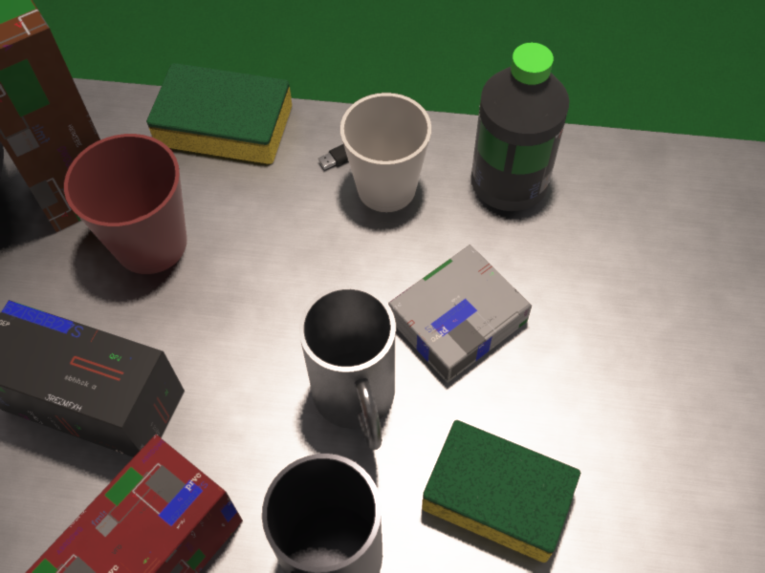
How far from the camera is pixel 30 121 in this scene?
2.167ft

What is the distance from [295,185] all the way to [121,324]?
0.638ft

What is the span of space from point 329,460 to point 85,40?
1.858 metres

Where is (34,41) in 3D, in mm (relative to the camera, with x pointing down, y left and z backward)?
(-170, 241, -610)

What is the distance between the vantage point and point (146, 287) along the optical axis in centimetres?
74.0

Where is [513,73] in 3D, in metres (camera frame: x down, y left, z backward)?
(-0.161, -0.099, -0.665)

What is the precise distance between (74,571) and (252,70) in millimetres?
1674

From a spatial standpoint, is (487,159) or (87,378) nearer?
(87,378)

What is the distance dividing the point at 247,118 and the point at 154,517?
1.213 feet

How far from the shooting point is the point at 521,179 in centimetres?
73.3

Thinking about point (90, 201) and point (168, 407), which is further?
point (90, 201)

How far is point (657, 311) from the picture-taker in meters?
0.723

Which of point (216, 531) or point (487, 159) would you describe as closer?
point (216, 531)

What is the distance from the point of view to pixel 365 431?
0.643 metres

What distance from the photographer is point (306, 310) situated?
1.986 feet

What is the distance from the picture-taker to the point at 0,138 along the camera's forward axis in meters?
0.657

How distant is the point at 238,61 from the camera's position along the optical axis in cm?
208.8
